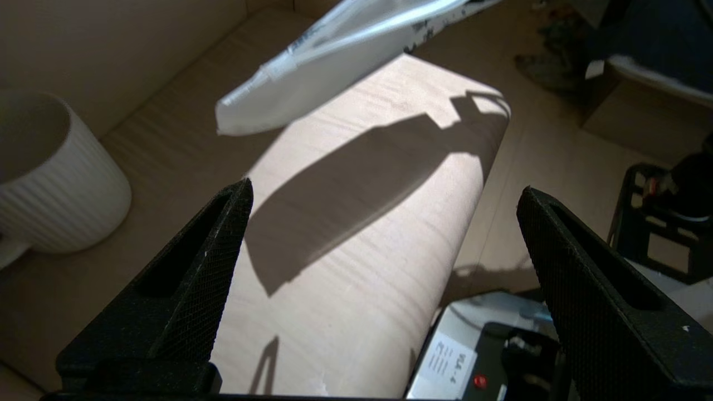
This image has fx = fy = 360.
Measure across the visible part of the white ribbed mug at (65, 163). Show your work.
Real span ≈ 11.6 cm
Edge pixels: (65, 103), (65, 252)
Apparent span = 252 − 103 = 149 px
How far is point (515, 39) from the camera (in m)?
1.651
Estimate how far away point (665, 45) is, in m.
1.011
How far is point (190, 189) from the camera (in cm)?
33.6
